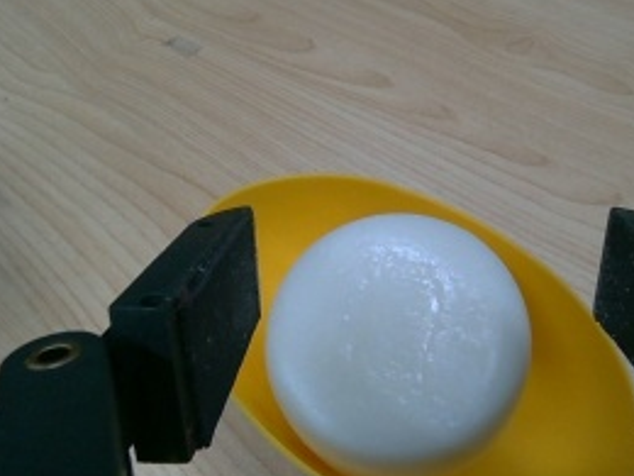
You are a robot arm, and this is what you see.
Compared to 10 centimeters, is the round white soap bar wider?
=> No.
If I'm looking through this camera, how far away is the round white soap bar? No need to be exact.
=> 12 centimeters.
